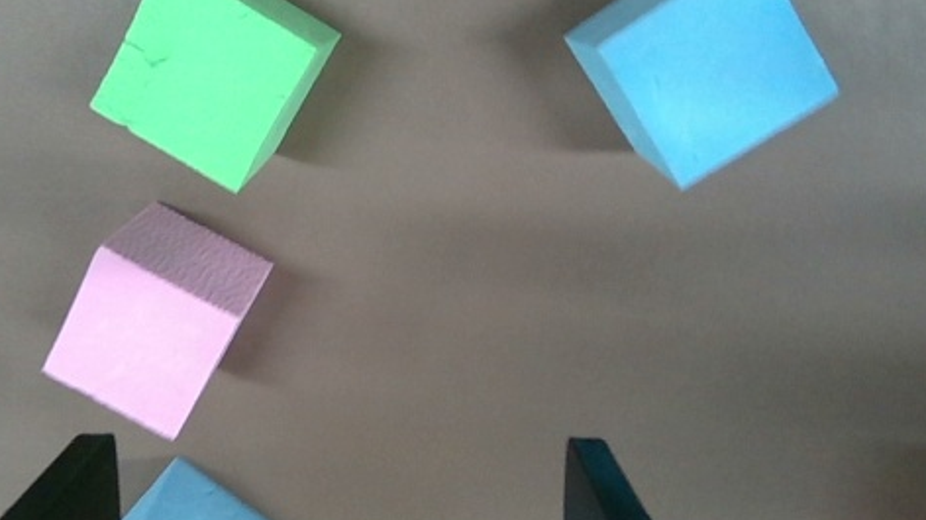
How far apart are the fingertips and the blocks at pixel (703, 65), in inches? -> 7.0 inches
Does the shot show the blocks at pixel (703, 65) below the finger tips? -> no
